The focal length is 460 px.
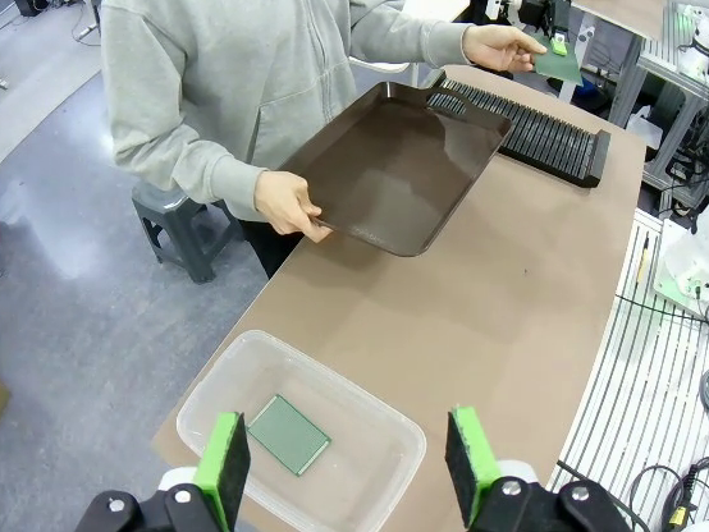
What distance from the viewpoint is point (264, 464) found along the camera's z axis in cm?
67.0

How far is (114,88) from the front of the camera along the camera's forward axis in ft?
1.960

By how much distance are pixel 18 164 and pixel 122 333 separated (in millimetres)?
1690

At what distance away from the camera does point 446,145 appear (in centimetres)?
77.9

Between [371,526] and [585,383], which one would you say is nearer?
[371,526]

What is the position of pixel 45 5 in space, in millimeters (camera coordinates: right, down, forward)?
(-3565, -3082, 3883)

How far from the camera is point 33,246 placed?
204.2 cm

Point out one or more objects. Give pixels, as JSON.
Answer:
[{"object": "box", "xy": [380, 485]}]

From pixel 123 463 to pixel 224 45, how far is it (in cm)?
152.0

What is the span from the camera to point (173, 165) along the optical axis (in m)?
0.677

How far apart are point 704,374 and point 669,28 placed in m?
1.818

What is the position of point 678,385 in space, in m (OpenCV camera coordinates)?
(0.727, 0.259, 0.827)

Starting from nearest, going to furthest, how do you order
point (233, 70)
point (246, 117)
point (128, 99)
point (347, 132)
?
point (128, 99) → point (233, 70) → point (246, 117) → point (347, 132)

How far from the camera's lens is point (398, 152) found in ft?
2.556

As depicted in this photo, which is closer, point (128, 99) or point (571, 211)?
point (128, 99)

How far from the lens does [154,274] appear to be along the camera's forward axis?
1920 millimetres

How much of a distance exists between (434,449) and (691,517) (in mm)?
612

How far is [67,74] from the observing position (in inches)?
115.75
